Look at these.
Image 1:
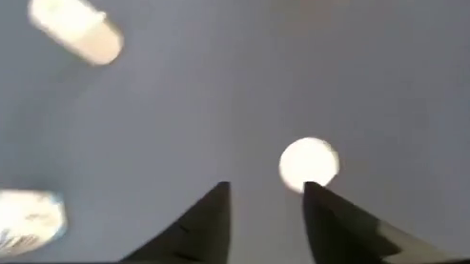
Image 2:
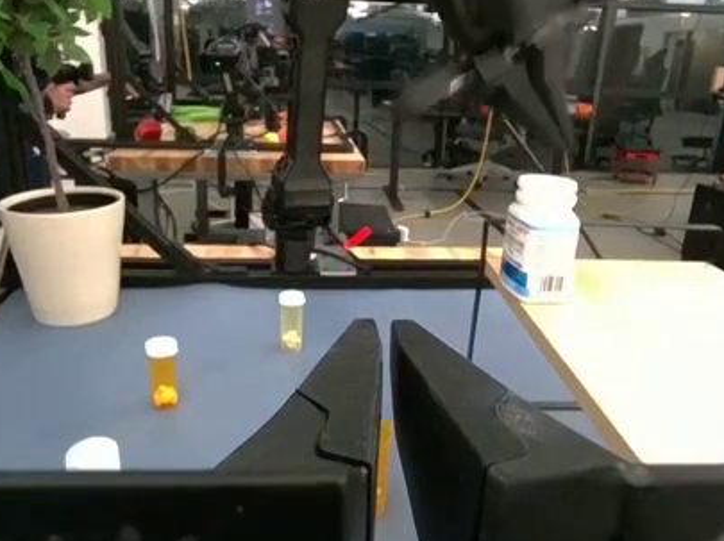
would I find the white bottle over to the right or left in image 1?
Left.
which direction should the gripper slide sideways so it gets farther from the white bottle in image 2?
Left.
